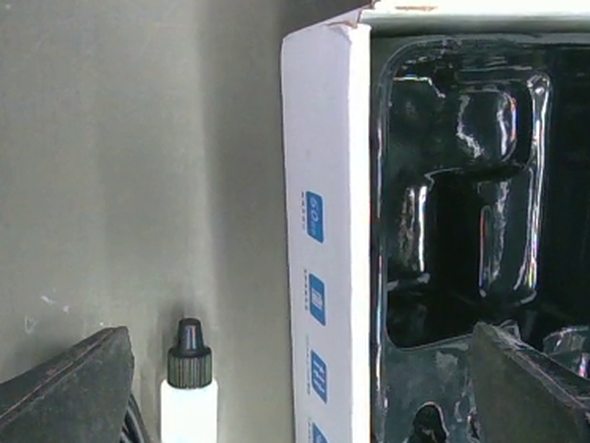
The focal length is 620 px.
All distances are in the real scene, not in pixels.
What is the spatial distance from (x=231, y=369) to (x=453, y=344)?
0.086 metres

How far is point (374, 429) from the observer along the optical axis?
0.659ft

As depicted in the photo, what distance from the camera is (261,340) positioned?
0.242m

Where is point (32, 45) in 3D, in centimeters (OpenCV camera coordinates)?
(-8.1, -5.5, 19.4)

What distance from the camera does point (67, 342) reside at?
214mm

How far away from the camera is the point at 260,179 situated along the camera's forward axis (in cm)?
23.0

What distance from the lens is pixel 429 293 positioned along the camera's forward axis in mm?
245

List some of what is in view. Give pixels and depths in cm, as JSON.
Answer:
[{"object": "table", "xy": [18, 121], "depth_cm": 19.7}, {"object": "white box", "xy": [318, 279], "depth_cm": 20.9}]

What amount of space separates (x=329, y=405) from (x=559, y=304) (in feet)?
0.362

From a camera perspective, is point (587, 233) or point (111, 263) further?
point (587, 233)

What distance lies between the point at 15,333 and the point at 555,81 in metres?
0.221

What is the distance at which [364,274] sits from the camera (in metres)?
0.184

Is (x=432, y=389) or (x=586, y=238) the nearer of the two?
(x=432, y=389)

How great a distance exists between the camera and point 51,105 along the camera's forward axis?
7.85 inches

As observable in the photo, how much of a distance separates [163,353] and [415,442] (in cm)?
9.7

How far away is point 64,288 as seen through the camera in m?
0.211

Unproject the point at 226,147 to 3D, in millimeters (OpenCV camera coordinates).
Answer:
(-24, -26, 223)

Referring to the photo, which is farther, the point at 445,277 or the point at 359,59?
the point at 445,277
